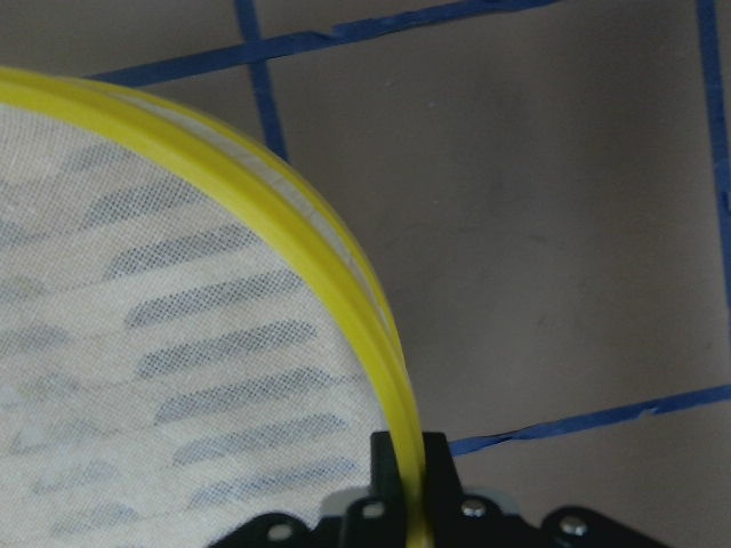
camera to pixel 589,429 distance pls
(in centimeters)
30.8 centimeters.
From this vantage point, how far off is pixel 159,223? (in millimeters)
153 millimeters.
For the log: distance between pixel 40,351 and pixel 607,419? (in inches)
11.3 inches.
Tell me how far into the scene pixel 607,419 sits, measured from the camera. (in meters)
0.307 meters.
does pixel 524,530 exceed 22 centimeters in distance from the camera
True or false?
False.
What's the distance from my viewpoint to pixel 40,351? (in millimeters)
168 millimeters.
